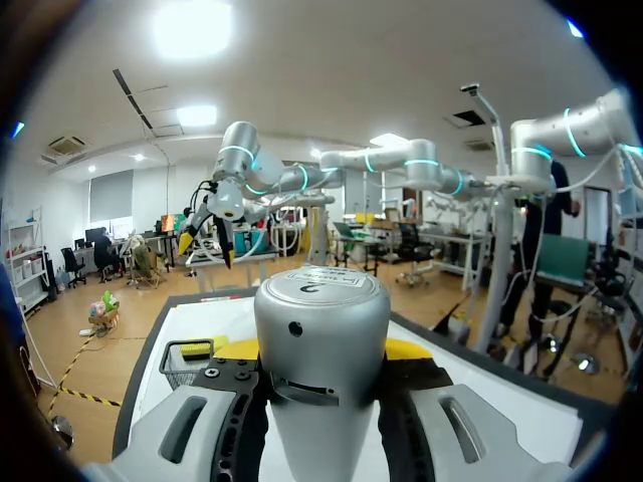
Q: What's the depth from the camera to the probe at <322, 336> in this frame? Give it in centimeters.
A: The depth is 6.2 cm.
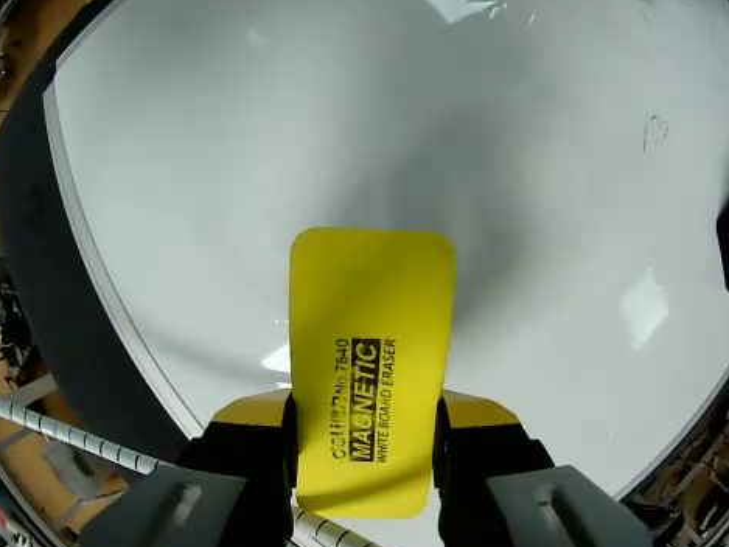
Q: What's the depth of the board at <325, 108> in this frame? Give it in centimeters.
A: The depth is 14.4 cm.
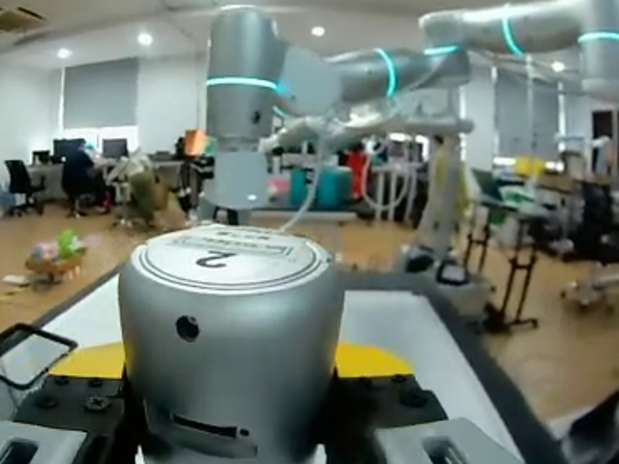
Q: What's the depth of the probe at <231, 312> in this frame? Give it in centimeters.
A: The depth is 6.3 cm.
